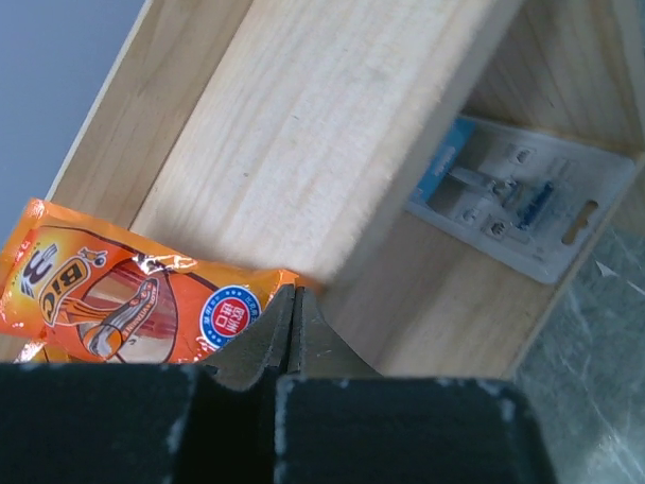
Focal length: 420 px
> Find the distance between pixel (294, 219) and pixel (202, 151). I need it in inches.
about 4 in
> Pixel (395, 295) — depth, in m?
about 0.38 m
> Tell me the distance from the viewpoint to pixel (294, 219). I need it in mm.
about 174 mm
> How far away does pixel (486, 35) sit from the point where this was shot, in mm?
about 147 mm
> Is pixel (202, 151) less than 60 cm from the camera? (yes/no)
yes
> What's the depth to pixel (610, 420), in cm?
about 42 cm
